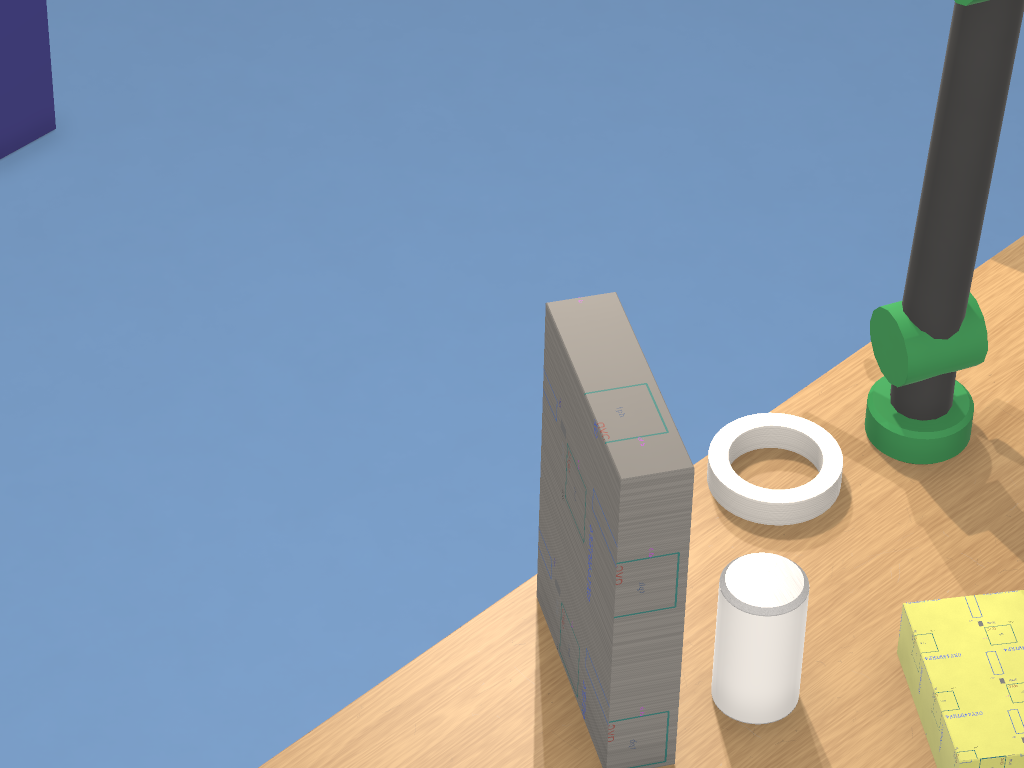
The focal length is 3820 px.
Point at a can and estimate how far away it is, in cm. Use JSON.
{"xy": [759, 638], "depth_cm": 278.9}
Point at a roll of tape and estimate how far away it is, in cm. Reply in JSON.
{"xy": [774, 500], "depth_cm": 300.5}
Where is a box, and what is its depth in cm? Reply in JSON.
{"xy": [613, 531], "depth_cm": 266.1}
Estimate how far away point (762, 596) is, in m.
2.783
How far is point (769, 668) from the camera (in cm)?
281.0
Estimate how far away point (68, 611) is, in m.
4.200
